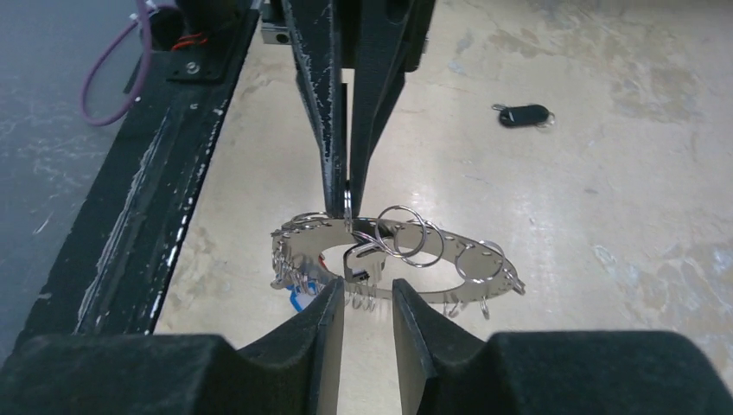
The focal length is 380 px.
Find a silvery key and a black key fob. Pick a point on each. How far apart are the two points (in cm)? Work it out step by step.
Silvery key: at (365, 259), depth: about 17.1 cm
Black key fob: at (525, 114), depth: about 37.1 cm
Gap in the image plane: about 19.5 cm
Depth gap = 37.1 - 17.1 = 20.0 cm
Distance = sqrt(gap in the image plane^2 + depth gap^2) = sqrt(19.5^2 + 20.0^2) = 27.9 cm
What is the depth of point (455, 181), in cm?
35.0
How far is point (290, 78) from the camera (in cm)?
42.8
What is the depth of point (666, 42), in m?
0.402
